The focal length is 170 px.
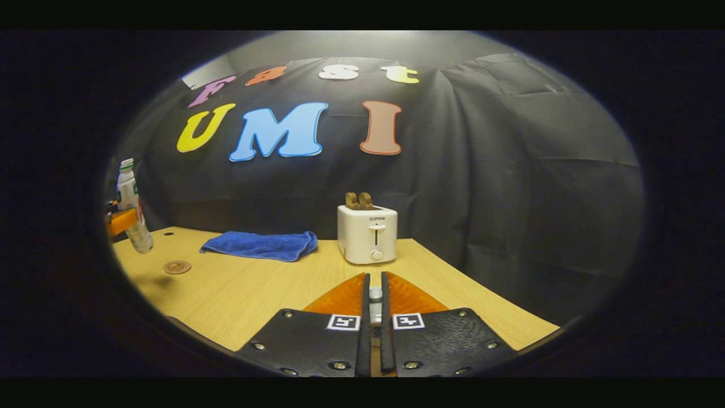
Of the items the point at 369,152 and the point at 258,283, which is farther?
the point at 369,152

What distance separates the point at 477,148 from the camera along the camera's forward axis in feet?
1.655

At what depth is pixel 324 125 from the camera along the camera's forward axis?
20.06 inches

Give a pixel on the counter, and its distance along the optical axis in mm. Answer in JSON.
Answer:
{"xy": [266, 288], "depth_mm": 225}

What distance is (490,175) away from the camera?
482 millimetres

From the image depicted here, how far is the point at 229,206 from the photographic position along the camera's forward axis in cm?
48.9

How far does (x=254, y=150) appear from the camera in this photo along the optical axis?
0.472 meters

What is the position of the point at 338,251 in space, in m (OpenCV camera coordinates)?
(-0.061, 0.098, 0.434)

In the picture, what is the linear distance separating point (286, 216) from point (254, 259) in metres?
0.244

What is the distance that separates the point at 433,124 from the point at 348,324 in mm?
756

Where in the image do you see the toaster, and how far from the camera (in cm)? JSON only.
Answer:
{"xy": [367, 234], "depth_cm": 34.2}

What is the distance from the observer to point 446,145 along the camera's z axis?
56.2 centimetres

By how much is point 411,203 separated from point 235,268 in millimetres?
599

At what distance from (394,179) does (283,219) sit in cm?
41.8

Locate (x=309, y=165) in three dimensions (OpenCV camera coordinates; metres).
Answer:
(-0.177, -0.196, 0.528)

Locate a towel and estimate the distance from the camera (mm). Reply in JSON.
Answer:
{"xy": [257, 245], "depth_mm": 366}

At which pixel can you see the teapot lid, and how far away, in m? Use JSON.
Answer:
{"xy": [375, 294], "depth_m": 0.105}

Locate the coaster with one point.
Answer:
(177,266)

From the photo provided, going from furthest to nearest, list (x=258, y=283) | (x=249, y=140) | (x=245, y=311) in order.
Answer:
(x=249, y=140)
(x=258, y=283)
(x=245, y=311)

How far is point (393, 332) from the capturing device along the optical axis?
0.183 ft

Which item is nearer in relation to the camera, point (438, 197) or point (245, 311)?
point (245, 311)

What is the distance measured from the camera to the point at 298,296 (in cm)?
22.1
